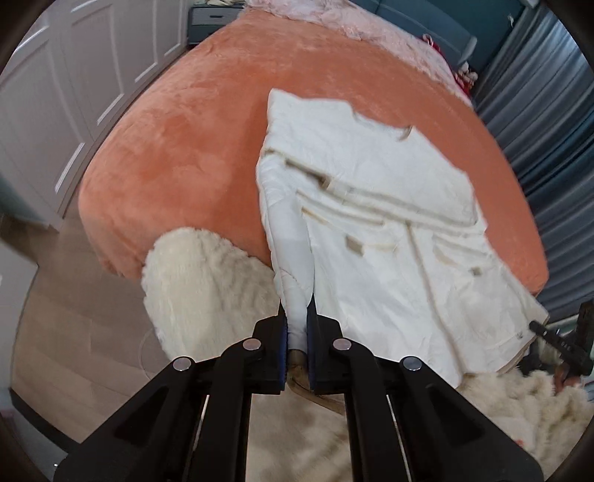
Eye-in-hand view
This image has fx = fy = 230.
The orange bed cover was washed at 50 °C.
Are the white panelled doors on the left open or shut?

Shut

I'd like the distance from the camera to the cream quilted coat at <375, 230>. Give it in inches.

11.1 inches.

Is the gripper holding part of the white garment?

Yes, the gripper's jaws are closed on the end of a sleeve.

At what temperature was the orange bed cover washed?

50 °C

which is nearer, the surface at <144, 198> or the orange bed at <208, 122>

The surface at <144, 198>.

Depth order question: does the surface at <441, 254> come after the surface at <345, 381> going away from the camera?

Yes.

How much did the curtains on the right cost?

I can't tell from the photo what the curtains cost.

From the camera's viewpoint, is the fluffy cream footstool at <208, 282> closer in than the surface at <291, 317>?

No.

